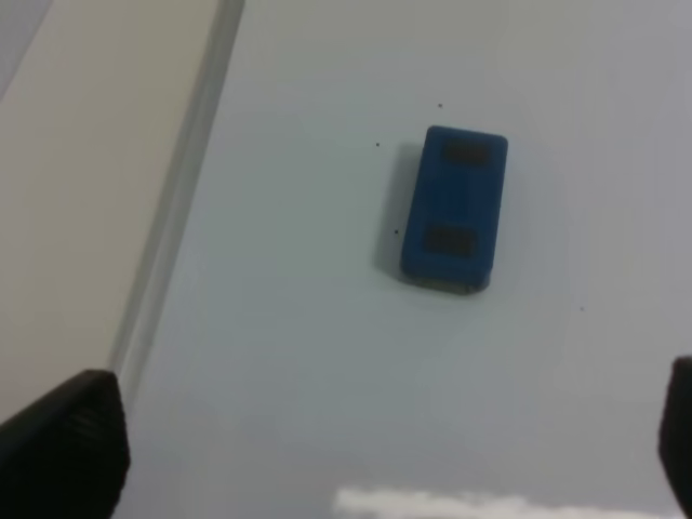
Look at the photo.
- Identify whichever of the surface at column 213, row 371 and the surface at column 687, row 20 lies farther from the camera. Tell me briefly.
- the surface at column 687, row 20
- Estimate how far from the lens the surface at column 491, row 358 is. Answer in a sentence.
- I'd say 387 millimetres.
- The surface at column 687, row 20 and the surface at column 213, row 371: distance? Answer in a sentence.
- I get 429 millimetres.
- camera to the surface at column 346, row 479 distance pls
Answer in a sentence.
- It's about 358 millimetres away.
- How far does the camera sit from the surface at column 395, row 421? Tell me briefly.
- Estimated at 372 millimetres.
